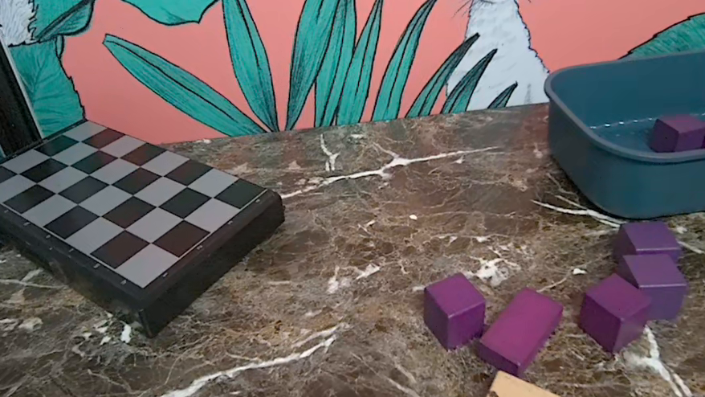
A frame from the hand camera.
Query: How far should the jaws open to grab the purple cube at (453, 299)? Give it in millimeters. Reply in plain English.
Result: In reality, the purple cube at (453, 299) is 40 mm wide.
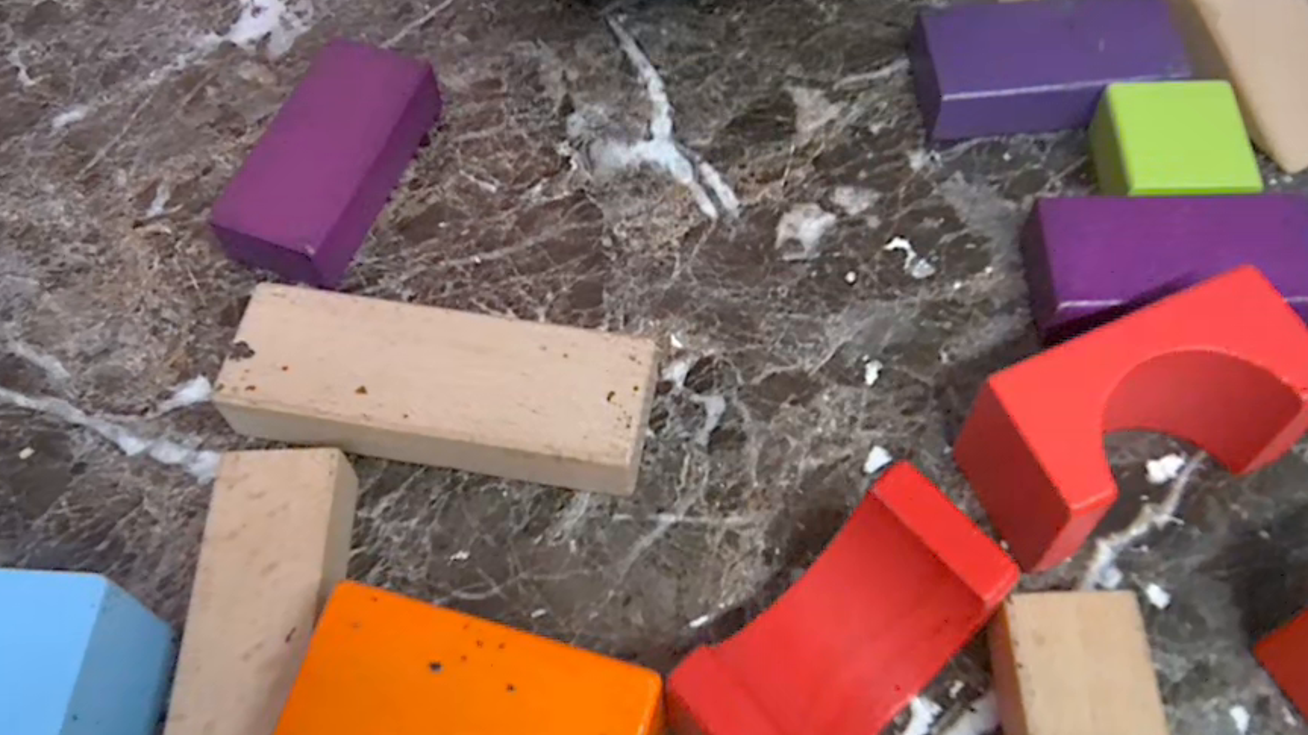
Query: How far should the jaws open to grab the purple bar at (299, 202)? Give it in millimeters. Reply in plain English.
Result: In reality, the purple bar at (299, 202) is 33 mm wide.
